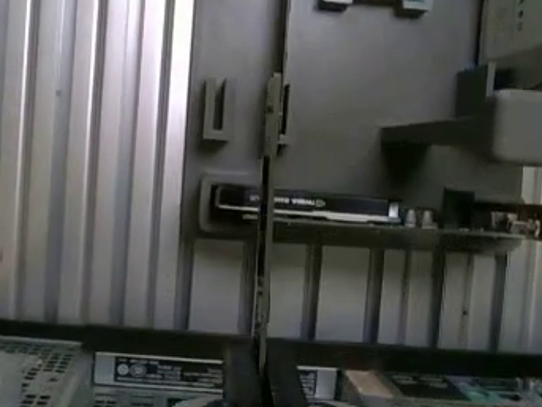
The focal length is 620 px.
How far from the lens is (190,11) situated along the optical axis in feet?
1.202

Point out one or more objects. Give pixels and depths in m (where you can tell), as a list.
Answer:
- ram (266,209)
- holder (335,100): 0.377 m

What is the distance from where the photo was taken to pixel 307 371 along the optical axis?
1.231ft

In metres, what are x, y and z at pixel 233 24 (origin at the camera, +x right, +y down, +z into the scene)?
(-0.023, -0.106, 0.365)

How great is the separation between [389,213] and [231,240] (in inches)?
4.22

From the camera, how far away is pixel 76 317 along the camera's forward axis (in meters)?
0.371

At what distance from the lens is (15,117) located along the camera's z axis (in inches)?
13.96

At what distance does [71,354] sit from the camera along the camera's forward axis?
34.5 cm

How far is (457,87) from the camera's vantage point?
0.386m

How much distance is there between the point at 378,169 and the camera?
384 mm

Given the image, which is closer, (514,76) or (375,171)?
(514,76)

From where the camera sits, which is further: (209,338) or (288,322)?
(288,322)

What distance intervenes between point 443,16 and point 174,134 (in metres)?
0.177

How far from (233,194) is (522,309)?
0.720 ft

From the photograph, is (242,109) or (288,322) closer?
(242,109)

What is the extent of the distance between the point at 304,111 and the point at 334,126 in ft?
0.067

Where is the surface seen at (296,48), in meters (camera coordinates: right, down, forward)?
(0.015, -0.093, 0.371)

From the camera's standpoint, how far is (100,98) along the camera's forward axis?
364 millimetres
